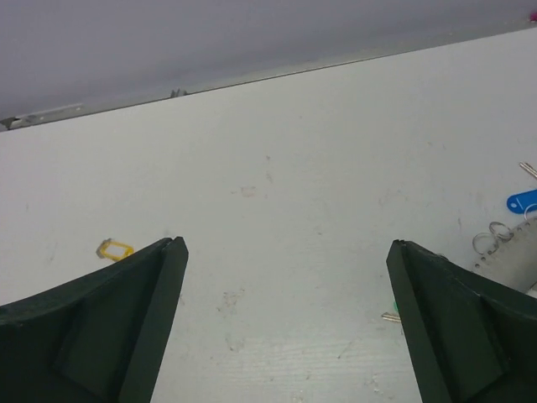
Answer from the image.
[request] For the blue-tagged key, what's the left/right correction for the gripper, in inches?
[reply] right: 10.0 inches
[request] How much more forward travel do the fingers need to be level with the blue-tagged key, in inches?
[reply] 6.3 inches
